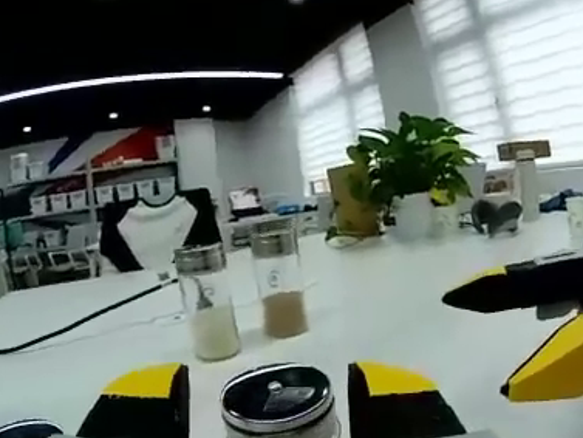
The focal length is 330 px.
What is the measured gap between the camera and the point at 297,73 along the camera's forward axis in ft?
13.65

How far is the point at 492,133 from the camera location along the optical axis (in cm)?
205.6

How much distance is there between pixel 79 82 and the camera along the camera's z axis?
2.87m

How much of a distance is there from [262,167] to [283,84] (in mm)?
1542

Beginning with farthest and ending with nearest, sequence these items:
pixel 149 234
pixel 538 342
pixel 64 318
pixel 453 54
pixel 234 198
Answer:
1. pixel 234 198
2. pixel 453 54
3. pixel 149 234
4. pixel 64 318
5. pixel 538 342

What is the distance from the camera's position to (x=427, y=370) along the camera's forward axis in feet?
0.80

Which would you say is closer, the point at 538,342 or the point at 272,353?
the point at 538,342

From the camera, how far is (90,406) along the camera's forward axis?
0.724 ft

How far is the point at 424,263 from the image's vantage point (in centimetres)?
61.3

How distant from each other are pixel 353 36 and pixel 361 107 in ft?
2.68

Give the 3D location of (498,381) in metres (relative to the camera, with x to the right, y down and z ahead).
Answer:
(0.166, 0.126, 0.196)

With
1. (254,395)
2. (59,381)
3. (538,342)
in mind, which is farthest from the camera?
(59,381)

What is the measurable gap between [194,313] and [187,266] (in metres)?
0.05

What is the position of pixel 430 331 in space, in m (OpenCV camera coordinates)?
(0.152, 0.121, 0.316)

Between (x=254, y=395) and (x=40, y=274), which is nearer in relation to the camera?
(x=254, y=395)

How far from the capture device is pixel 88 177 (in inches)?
166.39

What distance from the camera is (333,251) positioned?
89.8 centimetres

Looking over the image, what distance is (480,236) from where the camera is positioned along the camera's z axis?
0.77 metres

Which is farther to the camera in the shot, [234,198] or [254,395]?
[234,198]

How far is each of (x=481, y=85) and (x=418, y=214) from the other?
6.261ft

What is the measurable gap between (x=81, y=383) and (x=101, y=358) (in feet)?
0.22

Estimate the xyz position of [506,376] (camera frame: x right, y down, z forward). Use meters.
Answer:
(0.175, 0.125, 0.198)

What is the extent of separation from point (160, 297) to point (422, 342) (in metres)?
0.50
